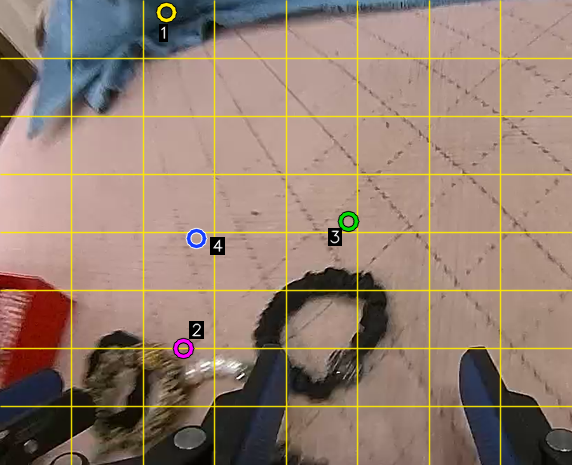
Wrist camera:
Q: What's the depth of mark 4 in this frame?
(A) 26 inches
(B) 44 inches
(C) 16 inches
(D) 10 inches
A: D
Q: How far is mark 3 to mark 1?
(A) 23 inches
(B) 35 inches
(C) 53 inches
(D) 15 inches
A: D
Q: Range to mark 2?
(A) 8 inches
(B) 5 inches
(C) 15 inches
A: A
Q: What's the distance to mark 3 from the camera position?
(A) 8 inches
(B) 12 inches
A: A
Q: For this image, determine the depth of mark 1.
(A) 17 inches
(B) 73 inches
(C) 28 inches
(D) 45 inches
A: A
